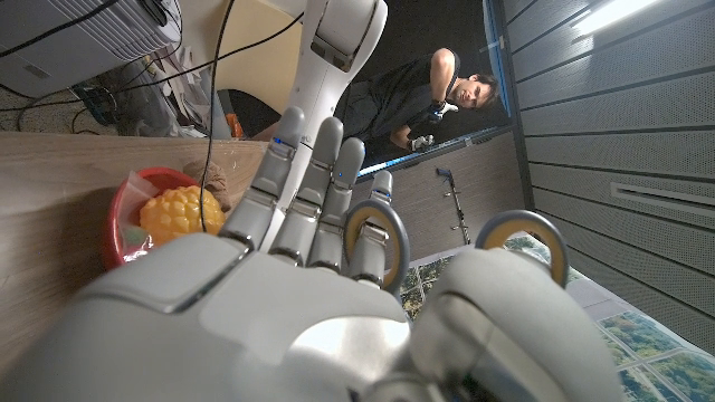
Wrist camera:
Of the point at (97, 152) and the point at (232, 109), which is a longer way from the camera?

the point at (232, 109)

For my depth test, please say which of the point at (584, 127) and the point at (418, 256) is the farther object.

the point at (418, 256)

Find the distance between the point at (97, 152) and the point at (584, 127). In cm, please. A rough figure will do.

197 cm

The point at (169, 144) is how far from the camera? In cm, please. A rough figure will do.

38 cm

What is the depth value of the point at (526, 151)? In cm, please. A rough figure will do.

201 cm

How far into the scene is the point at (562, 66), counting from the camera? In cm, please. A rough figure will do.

146 cm

